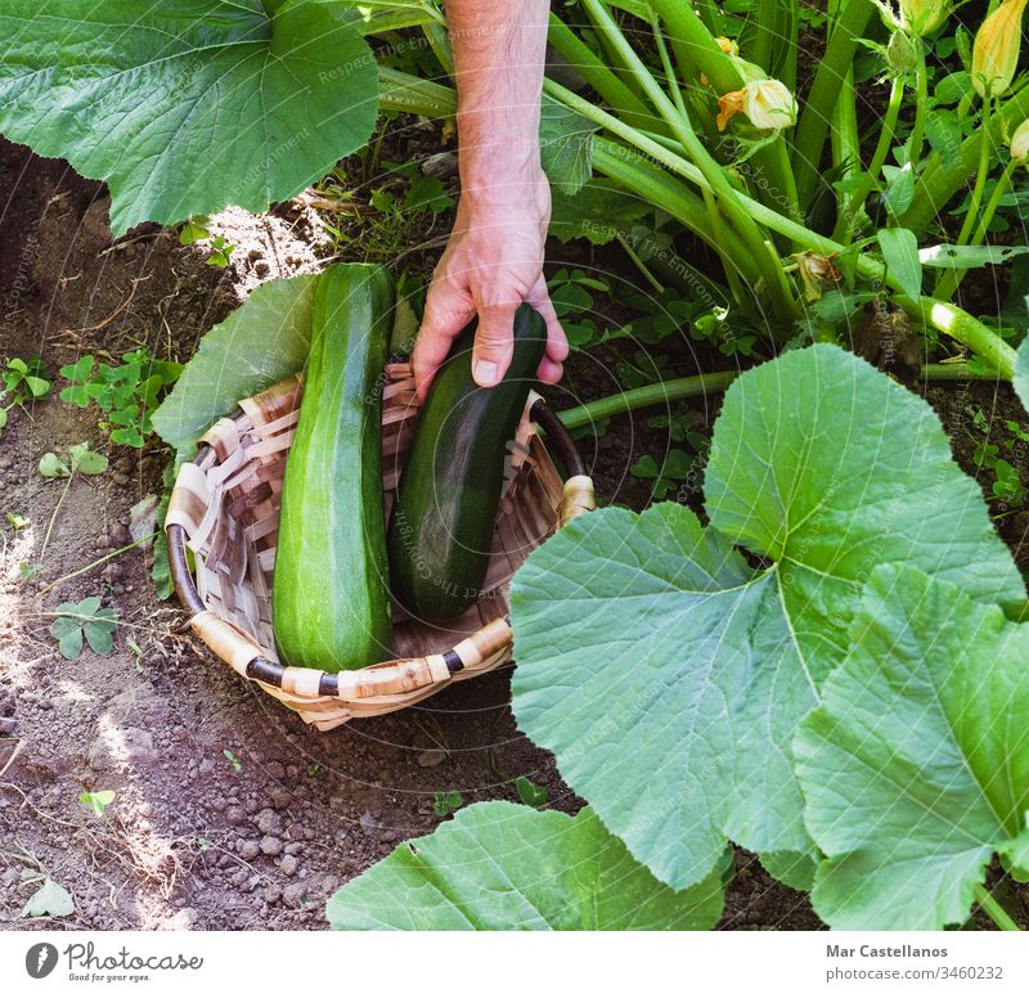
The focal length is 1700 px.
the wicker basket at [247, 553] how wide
31.0 cm
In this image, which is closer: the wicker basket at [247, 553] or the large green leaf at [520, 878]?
the large green leaf
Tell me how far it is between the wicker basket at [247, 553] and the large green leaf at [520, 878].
36.6 cm
